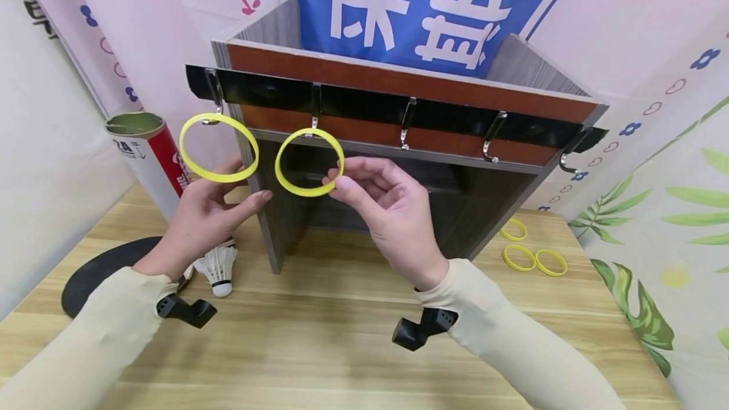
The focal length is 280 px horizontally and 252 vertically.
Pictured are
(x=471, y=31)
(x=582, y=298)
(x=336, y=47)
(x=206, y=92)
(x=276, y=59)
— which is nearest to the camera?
(x=276, y=59)

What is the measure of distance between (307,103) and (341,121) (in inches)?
1.36

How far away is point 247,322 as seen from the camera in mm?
433

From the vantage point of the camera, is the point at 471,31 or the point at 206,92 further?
the point at 471,31

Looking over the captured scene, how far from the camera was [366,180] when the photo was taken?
0.950 ft

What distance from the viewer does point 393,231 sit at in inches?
9.39

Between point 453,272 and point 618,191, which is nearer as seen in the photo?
point 453,272

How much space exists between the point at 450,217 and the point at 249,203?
0.362m

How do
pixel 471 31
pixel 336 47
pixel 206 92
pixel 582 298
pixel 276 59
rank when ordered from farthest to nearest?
pixel 582 298 → pixel 336 47 → pixel 471 31 → pixel 206 92 → pixel 276 59

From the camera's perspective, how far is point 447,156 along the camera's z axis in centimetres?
27.7

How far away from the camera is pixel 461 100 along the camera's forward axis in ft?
0.755

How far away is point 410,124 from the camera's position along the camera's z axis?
9.81 inches

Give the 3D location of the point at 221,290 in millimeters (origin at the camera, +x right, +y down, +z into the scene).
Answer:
(-224, 149, 451)

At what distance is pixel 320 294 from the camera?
18.87 inches

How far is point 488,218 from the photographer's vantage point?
390 millimetres

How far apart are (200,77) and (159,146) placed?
25.5cm

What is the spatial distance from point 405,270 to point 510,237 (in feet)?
1.587

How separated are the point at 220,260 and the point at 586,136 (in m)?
0.503

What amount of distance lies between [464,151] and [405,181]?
0.241 feet

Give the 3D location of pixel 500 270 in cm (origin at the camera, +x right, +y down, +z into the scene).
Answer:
(27.8, 14.9, 56.1)

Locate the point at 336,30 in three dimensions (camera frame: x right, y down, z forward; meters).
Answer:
(-0.042, -0.291, 0.422)

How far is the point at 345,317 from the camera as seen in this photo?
458mm
